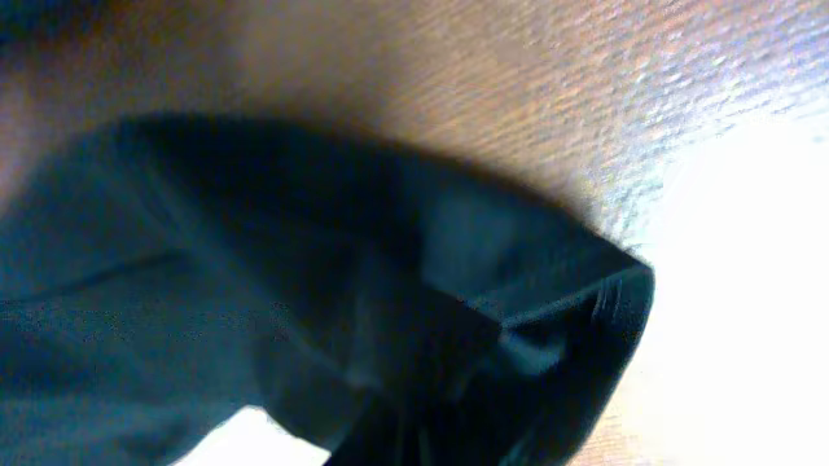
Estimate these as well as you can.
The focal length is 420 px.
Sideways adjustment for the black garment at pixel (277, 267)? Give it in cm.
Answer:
Left 4.0 centimetres.
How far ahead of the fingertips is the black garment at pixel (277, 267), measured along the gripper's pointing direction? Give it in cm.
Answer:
About 3.8 centimetres.
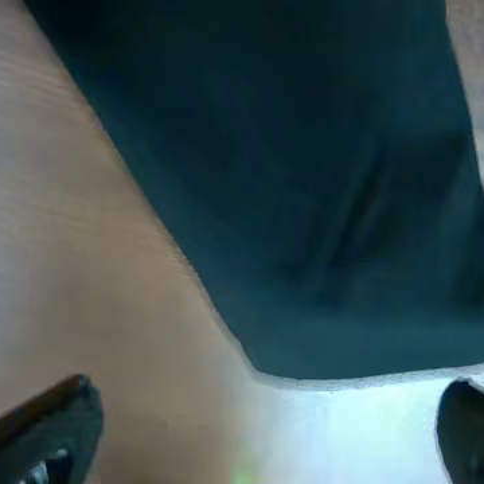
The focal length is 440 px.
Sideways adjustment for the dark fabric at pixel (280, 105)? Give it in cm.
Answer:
Right 0.3 centimetres.
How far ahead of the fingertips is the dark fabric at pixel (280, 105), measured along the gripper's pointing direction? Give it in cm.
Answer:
About 7.3 centimetres.
